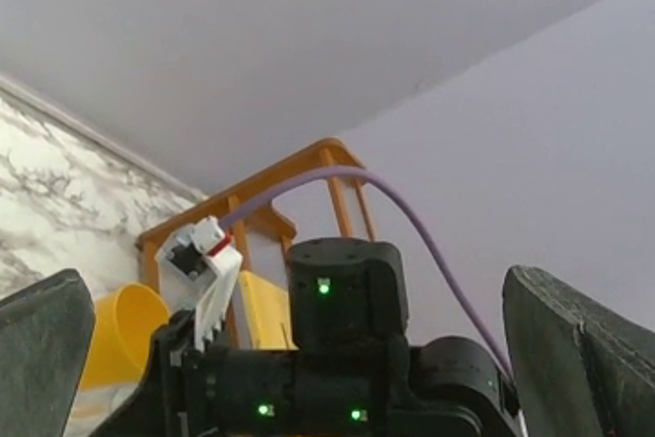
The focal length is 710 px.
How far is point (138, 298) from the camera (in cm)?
61.2
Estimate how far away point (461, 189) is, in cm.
102.2
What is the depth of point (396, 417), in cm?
40.9
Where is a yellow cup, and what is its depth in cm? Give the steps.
Location: (131, 312)
Endpoints: (117, 383), (136, 285)
Apparent size = sqrt((136 - 117)^2 + (383 - 285)^2) = 100 px
Real size ≈ 8.4 cm
Depth = focal length * real size / apparent size = 710 * 8.4 / 100 = 59.6 cm
